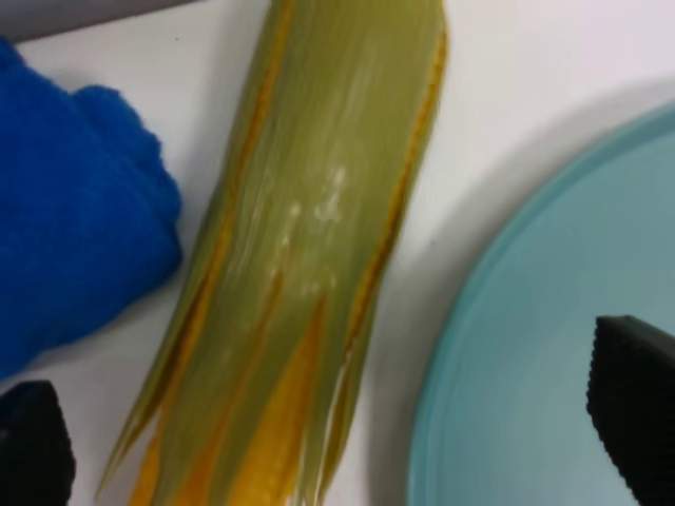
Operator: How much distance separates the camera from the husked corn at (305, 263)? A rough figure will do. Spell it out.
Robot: Fourteen centimetres
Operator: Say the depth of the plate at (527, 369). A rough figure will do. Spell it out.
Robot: Eighteen centimetres
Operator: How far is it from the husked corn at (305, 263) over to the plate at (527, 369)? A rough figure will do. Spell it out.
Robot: Seven centimetres
